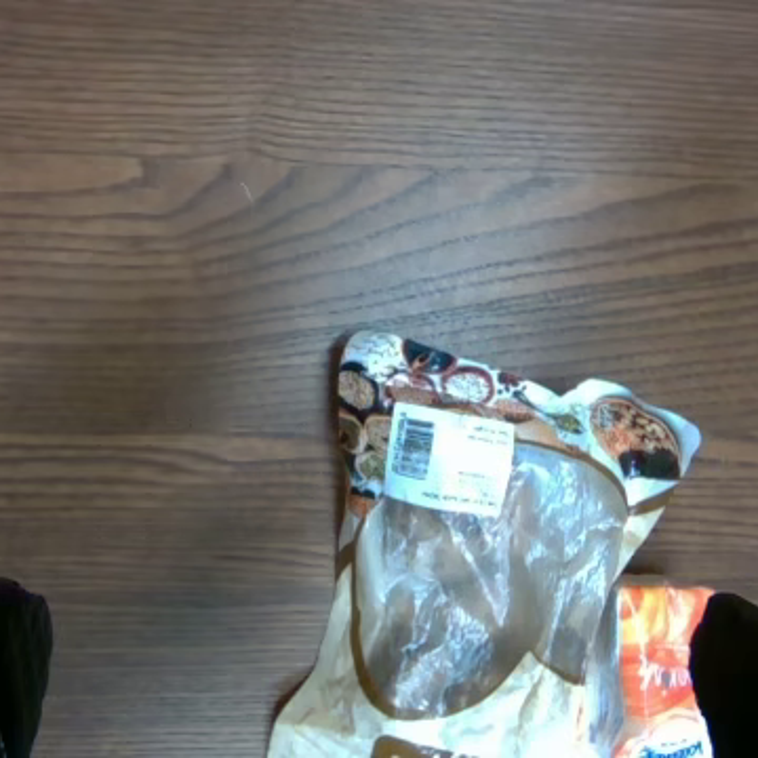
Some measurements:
**The white barcode label @ (x=449, y=460) — how wide is it in reality? Measure in cm. A rough figure will do.**
5

**Now find how far the white barcode label @ (x=449, y=460) is from the snack bag @ (x=504, y=472). Measure in cm. A rough figure will do.**
2

**Along the viewing direction, how far away is the white barcode label @ (x=449, y=460)? Measure in cm. A rough figure will do.**
27

